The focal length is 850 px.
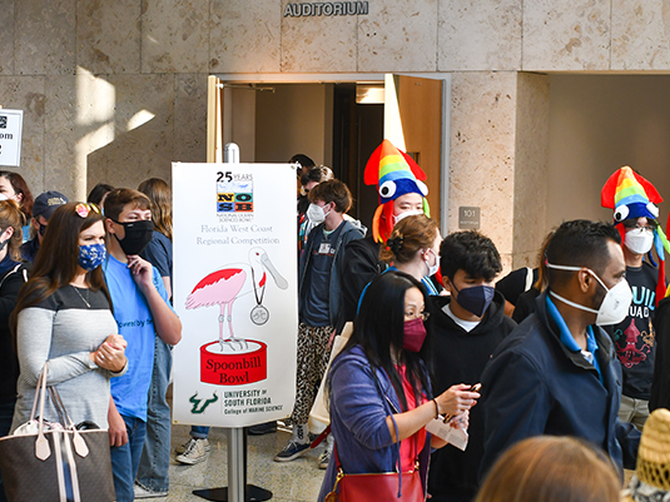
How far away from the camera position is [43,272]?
10.2 feet

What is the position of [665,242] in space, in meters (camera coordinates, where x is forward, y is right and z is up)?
(4.87, 1.89, 0.05)

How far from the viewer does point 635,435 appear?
2.33 m

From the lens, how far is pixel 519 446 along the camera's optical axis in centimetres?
114

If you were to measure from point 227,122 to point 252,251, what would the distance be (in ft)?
12.3

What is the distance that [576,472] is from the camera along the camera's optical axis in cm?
108

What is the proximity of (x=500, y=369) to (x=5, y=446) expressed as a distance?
1.64 metres

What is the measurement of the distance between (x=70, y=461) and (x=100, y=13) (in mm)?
6304

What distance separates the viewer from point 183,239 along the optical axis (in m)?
3.85

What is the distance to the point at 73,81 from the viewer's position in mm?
8301

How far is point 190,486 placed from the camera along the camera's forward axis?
4.88 m

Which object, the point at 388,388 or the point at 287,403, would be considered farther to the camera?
the point at 287,403

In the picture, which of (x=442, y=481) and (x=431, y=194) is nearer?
(x=442, y=481)

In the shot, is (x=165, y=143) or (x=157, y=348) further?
(x=165, y=143)

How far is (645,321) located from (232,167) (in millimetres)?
2214

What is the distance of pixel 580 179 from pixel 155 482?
20.4ft

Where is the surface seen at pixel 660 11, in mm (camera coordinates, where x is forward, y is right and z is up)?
(6808, 2603, 1912)

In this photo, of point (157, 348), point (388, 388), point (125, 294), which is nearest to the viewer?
point (388, 388)

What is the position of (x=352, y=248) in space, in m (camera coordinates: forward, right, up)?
(4.38, 0.09, 0.01)

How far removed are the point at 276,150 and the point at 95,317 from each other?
733 cm

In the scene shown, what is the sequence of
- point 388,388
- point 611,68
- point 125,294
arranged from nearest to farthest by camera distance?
point 388,388, point 125,294, point 611,68

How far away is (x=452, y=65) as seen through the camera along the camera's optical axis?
737 cm

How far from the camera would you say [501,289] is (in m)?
4.22
